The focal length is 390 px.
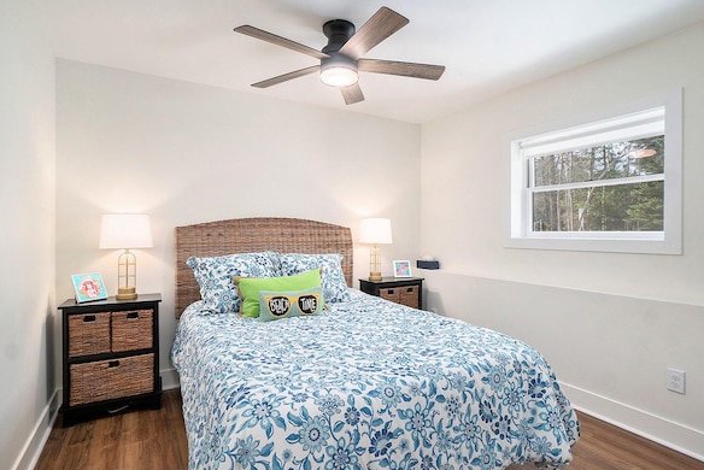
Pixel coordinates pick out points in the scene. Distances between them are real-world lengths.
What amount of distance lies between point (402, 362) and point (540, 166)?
2475mm

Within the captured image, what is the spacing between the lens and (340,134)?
3960 mm

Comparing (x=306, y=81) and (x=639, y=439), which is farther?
(x=306, y=81)

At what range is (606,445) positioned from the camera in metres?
2.27

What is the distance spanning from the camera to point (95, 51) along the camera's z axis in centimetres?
268

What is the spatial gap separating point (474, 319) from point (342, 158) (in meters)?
2.01

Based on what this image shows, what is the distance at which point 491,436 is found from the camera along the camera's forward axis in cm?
169

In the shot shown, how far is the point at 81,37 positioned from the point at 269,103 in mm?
1437

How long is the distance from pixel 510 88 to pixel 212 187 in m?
2.69

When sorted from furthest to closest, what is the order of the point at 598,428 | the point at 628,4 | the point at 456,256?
the point at 456,256 → the point at 598,428 → the point at 628,4

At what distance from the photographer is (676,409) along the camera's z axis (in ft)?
7.43

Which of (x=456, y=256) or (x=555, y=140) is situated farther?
(x=456, y=256)

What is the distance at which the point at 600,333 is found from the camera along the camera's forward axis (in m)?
2.63

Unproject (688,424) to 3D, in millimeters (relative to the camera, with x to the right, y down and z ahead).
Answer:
(1929, 1087, 2210)

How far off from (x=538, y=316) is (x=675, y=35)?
6.67 ft

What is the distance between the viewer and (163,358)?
3.15m

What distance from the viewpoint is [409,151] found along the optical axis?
4.40m

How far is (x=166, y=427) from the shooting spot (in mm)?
2501

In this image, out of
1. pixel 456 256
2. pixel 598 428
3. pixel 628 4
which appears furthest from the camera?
pixel 456 256

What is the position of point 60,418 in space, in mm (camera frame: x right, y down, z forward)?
(-1908, 1205, 2597)

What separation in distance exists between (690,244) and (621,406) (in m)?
1.12

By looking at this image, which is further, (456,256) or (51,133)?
(456,256)

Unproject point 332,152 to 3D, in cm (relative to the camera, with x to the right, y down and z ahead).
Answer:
(-20, -83, 391)
